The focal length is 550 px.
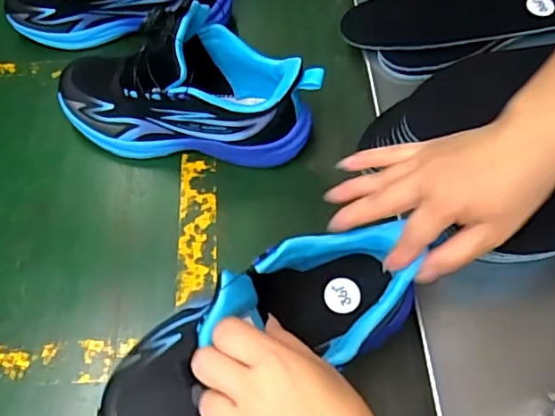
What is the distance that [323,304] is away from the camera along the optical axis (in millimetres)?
443

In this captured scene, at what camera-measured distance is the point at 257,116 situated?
462 mm

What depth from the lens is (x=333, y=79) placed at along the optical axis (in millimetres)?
584

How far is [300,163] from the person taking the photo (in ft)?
1.748

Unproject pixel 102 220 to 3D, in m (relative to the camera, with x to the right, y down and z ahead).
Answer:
(-0.163, 0.009, 0.514)

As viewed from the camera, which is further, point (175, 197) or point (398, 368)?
point (175, 197)

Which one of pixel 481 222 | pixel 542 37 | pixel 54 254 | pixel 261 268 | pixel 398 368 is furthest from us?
pixel 542 37

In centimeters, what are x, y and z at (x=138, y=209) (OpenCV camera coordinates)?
(-13.2, -0.1, 52.5)

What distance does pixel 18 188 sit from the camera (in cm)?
51.6

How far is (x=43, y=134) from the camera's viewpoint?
53.5 cm

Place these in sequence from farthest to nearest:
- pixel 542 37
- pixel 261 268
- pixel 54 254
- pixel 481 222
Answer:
pixel 542 37 → pixel 54 254 → pixel 261 268 → pixel 481 222

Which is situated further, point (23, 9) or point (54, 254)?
point (23, 9)

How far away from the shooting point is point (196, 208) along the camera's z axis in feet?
1.679

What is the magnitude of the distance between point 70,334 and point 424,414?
28.1 centimetres

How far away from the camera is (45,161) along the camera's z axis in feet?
1.727

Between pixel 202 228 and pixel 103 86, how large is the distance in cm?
16.4

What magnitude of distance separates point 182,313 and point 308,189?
0.175 m

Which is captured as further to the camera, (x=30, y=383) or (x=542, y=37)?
(x=542, y=37)

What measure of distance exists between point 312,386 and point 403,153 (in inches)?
6.31

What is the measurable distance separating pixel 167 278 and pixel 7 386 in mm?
145

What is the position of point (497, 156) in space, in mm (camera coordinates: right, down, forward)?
(128, -32, 325)

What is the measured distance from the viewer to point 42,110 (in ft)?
1.789

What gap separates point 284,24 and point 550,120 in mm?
366
